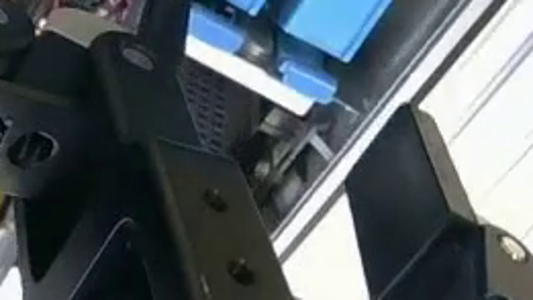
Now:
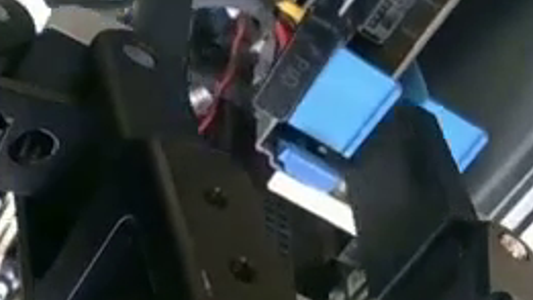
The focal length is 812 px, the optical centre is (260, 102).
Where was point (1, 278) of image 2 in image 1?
out of view
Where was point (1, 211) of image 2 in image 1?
out of view
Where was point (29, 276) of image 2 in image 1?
on the gripper
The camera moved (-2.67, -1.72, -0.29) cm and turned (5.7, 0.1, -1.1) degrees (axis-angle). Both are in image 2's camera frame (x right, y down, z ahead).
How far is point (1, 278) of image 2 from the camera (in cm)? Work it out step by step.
Match in image 1: out of view, so can't triangulate
Depth ≈ 41.3 cm
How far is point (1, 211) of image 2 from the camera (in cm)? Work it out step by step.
Match in image 1: out of view, so can't triangulate
Depth ≈ 39.2 cm
